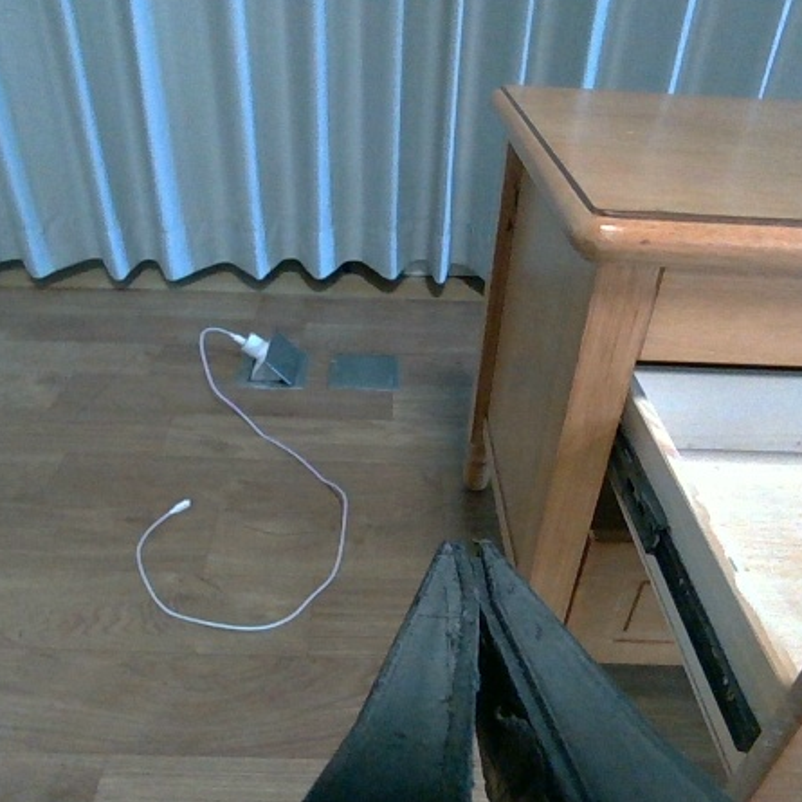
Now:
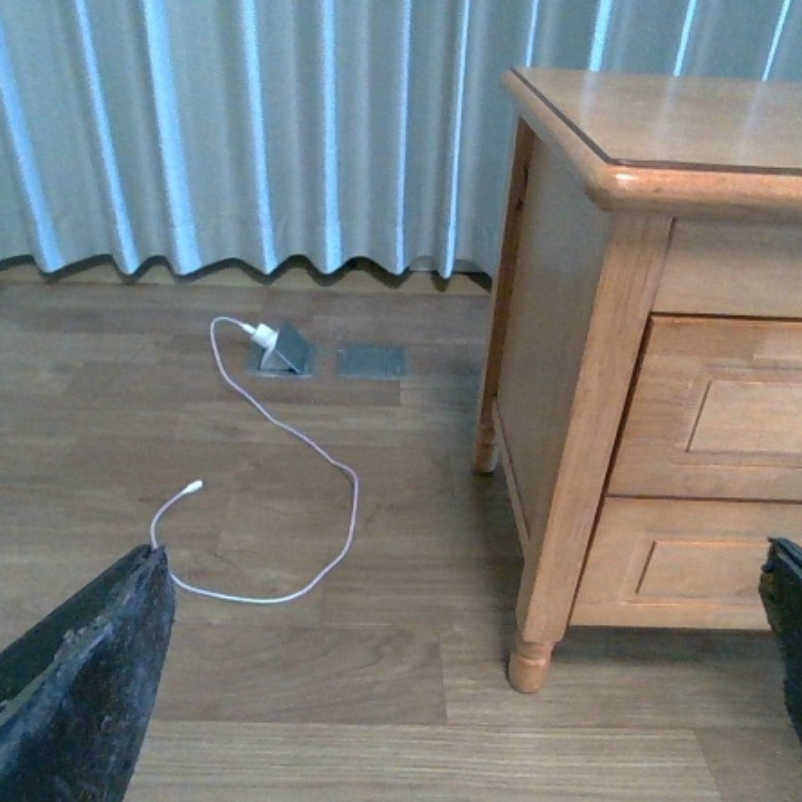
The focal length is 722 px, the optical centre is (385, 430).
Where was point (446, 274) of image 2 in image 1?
[440, 279]
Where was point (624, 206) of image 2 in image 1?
[609, 257]
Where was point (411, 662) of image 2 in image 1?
hidden
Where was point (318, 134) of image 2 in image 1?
[310, 138]
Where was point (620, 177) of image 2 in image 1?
[605, 228]
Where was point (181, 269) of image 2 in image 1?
[172, 274]
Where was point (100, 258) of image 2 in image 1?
[90, 263]
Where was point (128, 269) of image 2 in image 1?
[119, 274]
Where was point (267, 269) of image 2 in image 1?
[260, 274]
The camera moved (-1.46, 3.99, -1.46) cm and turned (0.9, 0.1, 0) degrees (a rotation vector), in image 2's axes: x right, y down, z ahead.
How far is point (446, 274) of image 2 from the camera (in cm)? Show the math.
Same point in image 1: (440, 279)
Lens distortion: small
Without the rotation = (440, 279) rotated by (-0.9, -0.1, 0) degrees = (439, 291)
Shift in y = 291 - 274 = 17 px
Pixels from centre = 291 - 430 = -139 px
Depth = (focal length · move down - pixels from centre · move ahead) / shift = (722 · 3.99 - (-139) · (-1.46)) / 17 = (2880.78 - 202.94) / 17 = 2677.84 / 17 = 157.5 cm
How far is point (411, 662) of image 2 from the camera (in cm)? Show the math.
Same point in image 1: hidden, so can't triangulate
Estimated depth ≈ 74.0 cm
